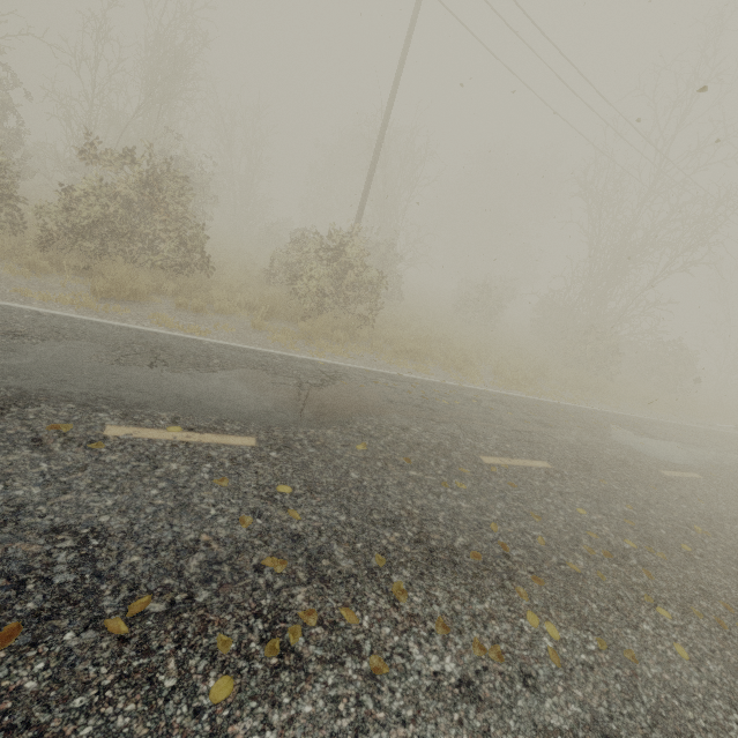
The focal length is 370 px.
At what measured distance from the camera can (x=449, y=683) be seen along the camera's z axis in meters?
2.60

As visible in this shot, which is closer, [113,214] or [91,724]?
[91,724]

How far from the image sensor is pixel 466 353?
12.9 meters

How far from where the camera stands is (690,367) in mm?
20447

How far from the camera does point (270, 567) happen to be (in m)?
2.96

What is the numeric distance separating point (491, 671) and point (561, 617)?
111 cm

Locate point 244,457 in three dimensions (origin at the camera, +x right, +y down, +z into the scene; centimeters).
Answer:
(-137, 98, 407)

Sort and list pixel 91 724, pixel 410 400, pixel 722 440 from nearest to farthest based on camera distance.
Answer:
pixel 91 724, pixel 410 400, pixel 722 440

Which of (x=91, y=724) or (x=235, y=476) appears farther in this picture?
(x=235, y=476)

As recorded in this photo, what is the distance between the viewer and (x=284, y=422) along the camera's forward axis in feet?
16.5

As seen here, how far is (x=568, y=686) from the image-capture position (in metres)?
2.86

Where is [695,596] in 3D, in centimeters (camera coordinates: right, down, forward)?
(386, 269, 437)

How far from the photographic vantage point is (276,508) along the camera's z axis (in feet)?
11.6

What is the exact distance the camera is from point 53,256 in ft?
28.9

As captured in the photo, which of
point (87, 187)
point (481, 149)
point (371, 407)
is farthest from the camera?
point (481, 149)

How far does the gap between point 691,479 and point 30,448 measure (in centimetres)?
1120

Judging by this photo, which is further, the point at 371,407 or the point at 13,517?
the point at 371,407

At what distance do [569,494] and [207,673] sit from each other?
5.30m

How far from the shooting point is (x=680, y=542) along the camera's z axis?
540 centimetres

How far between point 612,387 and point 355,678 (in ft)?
56.2

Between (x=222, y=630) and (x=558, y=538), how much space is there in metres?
3.90

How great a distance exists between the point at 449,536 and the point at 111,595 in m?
2.98

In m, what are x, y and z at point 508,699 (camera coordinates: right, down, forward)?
(0.99, 2.35, 2.63)
